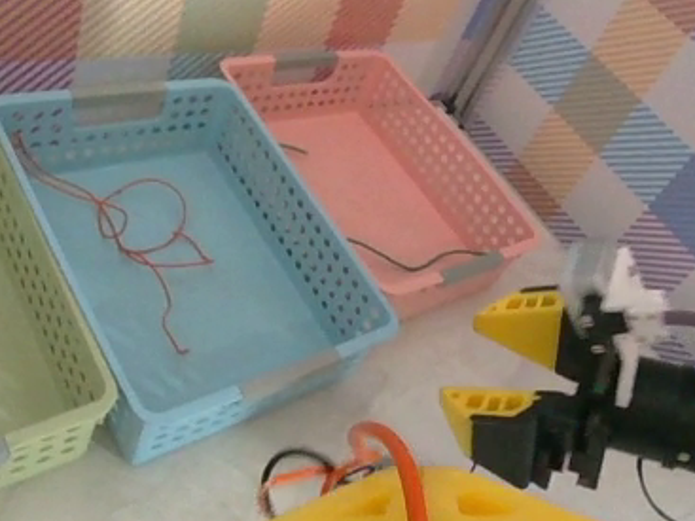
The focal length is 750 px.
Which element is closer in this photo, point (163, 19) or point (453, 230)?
point (163, 19)

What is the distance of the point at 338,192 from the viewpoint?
764 mm

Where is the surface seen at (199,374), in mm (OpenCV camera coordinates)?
(-109, 85, 576)

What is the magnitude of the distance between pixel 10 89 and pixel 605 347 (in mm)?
523

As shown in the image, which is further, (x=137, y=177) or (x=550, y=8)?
(x=550, y=8)

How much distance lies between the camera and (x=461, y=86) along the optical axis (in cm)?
97.9

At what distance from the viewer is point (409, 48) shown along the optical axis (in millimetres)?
881

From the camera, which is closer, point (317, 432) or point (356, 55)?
point (317, 432)

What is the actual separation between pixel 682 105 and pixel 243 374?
1.781 feet

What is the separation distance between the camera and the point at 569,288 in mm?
366

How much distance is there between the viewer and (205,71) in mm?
736

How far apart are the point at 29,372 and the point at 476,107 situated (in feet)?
2.21

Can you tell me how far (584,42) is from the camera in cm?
84.7

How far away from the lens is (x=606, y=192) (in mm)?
869

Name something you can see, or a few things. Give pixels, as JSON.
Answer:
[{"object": "red-orange cable", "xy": [409, 501]}]

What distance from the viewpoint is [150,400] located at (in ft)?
1.80

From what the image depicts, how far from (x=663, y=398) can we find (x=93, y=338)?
1.106 feet

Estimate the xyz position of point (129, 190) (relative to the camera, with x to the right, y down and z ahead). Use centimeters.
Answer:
(-18.8, -6.2, 66.6)
